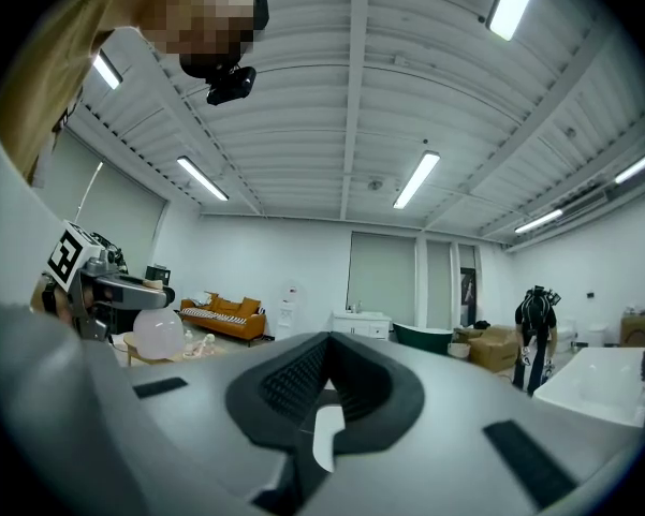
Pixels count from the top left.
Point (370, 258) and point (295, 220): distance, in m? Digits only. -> 1.85
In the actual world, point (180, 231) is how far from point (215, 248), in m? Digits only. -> 0.98
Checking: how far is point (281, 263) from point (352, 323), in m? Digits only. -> 1.85
